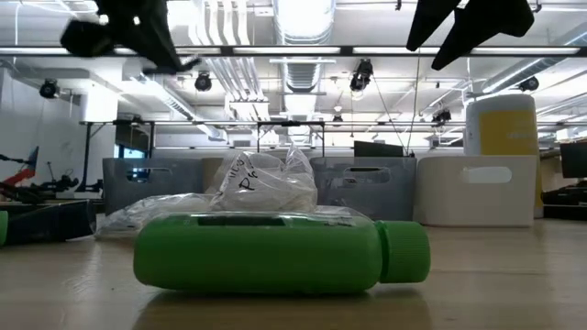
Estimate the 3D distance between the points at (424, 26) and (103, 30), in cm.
38.6
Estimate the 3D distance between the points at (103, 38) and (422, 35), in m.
0.39
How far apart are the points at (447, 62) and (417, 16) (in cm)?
6.9
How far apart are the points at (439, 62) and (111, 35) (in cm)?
39.5
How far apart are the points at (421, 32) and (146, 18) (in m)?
0.31
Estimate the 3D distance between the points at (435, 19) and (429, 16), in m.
0.007
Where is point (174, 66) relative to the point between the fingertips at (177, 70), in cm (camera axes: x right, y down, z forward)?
0.0, -0.2, -0.9
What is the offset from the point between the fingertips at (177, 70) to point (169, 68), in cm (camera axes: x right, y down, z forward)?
-0.8, 0.0, -0.8
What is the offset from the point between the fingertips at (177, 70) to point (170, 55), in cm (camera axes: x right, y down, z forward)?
-0.2, -1.3, -2.0
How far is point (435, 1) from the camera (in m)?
0.28
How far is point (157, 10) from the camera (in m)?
0.36
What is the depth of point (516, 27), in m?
0.32
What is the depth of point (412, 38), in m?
0.30
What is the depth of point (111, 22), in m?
0.36
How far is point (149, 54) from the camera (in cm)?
38.6
